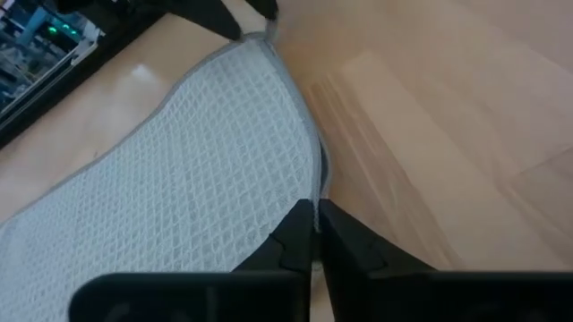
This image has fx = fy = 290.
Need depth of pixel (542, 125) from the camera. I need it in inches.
About 4.2 in
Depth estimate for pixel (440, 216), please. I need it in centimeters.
About 10.9 cm
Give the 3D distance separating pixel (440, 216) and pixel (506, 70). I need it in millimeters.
About 72 mm
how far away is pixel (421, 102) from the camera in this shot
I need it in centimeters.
About 13.6 cm
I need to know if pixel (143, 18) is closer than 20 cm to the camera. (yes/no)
No
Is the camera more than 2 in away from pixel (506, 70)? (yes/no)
Yes
